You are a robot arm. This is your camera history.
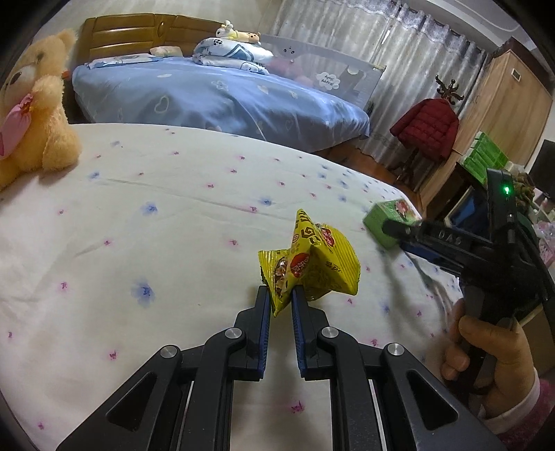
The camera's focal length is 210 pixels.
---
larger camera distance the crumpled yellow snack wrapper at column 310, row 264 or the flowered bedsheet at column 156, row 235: the flowered bedsheet
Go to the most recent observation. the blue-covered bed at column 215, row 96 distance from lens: 365 mm
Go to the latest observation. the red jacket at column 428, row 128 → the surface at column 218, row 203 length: 2261 mm
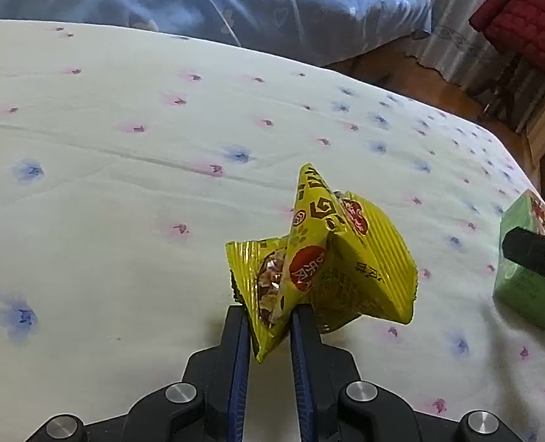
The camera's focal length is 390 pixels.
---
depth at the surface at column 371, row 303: 120 mm
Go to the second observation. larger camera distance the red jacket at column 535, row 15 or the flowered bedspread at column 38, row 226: the red jacket
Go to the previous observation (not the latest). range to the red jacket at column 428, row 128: 1531 mm
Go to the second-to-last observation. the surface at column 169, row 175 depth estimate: 199 mm
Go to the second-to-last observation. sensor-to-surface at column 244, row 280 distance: 150 mm
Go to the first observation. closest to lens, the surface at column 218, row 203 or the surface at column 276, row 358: the surface at column 276, row 358
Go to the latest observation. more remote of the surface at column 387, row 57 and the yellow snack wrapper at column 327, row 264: the surface at column 387, row 57
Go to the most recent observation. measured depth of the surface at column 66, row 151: 184 mm
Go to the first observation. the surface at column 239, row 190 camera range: 218 mm
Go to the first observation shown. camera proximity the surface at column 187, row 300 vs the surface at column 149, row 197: the surface at column 187, row 300
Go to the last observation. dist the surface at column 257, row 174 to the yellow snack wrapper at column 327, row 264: 107 mm
